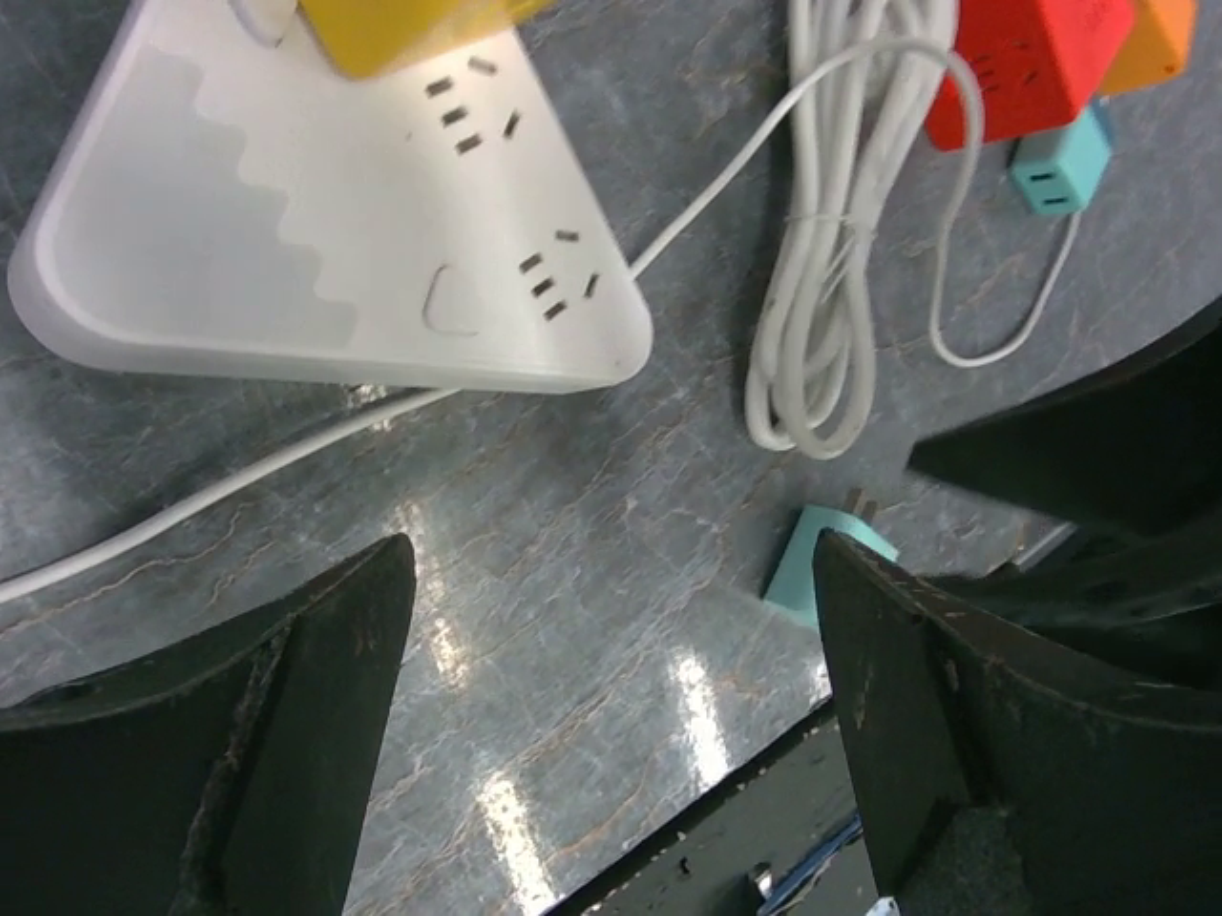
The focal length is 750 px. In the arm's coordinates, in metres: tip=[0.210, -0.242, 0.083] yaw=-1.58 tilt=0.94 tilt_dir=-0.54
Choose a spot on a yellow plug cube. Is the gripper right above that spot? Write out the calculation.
Yellow plug cube: at (1152, 58)
Going straight down, the gripper lands at: (457, 503)
Gap right in the picture ≈ 0.327 m
Gap up in the picture ≈ 0.183 m
Picture right, in the arm's axes = (cos(yaw), sin(yaw)) = (cos(-1.58), sin(-1.58)) = (-0.009, -1.000)
Picture up, in the arm's axes = (-sin(yaw), cos(yaw)) = (1.000, -0.009)
Move = gap right × picture right + gap up × picture up = 0.327 × (-0.009, -1.000) + 0.183 × (1.000, -0.009) = (0.180, -0.329) m
Goal = tip + move = (0.210, -0.242) + (0.180, -0.329) = (0.390, -0.571) m
Length of the move = √(0.180² + (-0.329)²) = 0.375 m
Lined up (within 0.02 m)? 0.375 ≥ 0.02, so no
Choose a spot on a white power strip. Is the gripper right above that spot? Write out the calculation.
White power strip: at (256, 214)
Going straight down, the gripper lands at: (457, 503)
Gap right in the picture ≈ -0.058 m
Gap up in the picture ≈ 0.064 m
Picture right, in the arm's axes = (cos(yaw), sin(yaw)) = (cos(-1.58), sin(-1.58)) = (-0.009, -1.000)
Picture up, in the arm's axes = (-sin(yaw), cos(yaw)) = (1.000, -0.009)
Move = gap right × picture right + gap up × picture up = -0.058 × (-0.009, -1.000) + 0.064 × (1.000, -0.009) = (0.065, 0.057) m
Goal = tip + move = (0.210, -0.242) + (0.065, 0.057) = (0.275, -0.185) m
Length of the move = √(0.065² + 0.057²) = 0.086 m
Lined up (within 0.02 m)? 0.086 ≥ 0.02, so no
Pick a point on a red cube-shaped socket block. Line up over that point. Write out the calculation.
Red cube-shaped socket block: at (1041, 56)
Going straight down, the gripper lands at: (457, 503)
Gap right in the picture ≈ 0.199 m
Gap up in the picture ≈ 0.149 m
Picture right, in the arm's axes = (cos(yaw), sin(yaw)) = (cos(-1.58), sin(-1.58)) = (-0.009, -1.000)
Picture up, in the arm's axes = (-sin(yaw), cos(yaw)) = (1.000, -0.009)
Move = gap right × picture right + gap up × picture up = 0.199 × (-0.009, -1.000) + 0.149 × (1.000, -0.009) = (0.147, -0.200) m
Goal = tip + move = (0.210, -0.242) + (0.147, -0.200) = (0.357, -0.442) m
Length of the move = √(0.147² + (-0.200)²) = 0.248 m
Already lined up (within 0.02 m)? 0.248 ≥ 0.02, so no
